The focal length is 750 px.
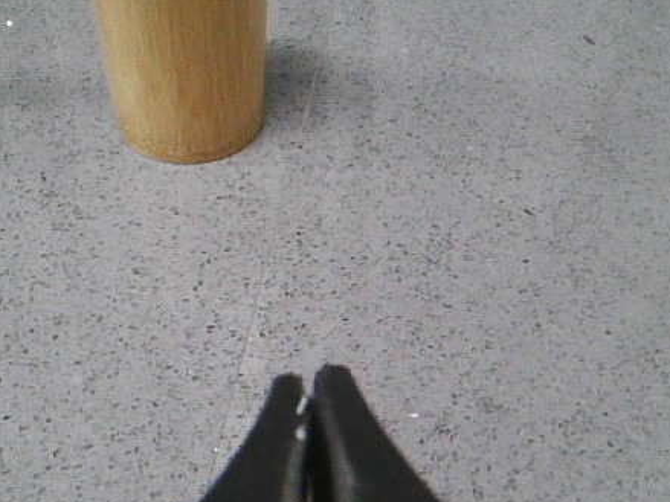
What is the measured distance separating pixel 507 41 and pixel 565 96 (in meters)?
0.06

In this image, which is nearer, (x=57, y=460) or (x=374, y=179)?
(x=57, y=460)

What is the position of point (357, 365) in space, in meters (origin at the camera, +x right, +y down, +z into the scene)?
(0.009, 0.047, 0.312)

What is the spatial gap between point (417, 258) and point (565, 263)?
0.231 feet

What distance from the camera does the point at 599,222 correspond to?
38.0 centimetres

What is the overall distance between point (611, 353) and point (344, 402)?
0.26m

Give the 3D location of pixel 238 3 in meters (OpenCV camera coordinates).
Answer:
(-0.040, -0.102, 0.306)

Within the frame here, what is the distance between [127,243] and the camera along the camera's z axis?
34.3 centimetres

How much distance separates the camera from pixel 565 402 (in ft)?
1.02

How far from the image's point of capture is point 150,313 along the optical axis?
320mm

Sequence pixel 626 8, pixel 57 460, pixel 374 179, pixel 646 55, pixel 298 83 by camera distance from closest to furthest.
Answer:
1. pixel 57 460
2. pixel 374 179
3. pixel 298 83
4. pixel 646 55
5. pixel 626 8

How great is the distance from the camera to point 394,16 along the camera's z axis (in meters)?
0.49

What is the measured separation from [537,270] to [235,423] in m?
0.16

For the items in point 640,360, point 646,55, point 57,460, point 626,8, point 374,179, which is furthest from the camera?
point 626,8

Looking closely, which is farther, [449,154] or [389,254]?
[449,154]

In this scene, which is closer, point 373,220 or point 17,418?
point 17,418

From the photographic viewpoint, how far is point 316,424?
0.10 metres

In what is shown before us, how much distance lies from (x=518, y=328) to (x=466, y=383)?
0.04m

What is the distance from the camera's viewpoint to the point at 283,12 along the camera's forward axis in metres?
0.48

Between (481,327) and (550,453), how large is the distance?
60 mm

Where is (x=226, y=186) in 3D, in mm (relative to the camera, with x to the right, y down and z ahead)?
(-54, -32, 371)

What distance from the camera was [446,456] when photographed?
28.9cm

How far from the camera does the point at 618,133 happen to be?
43.0 centimetres
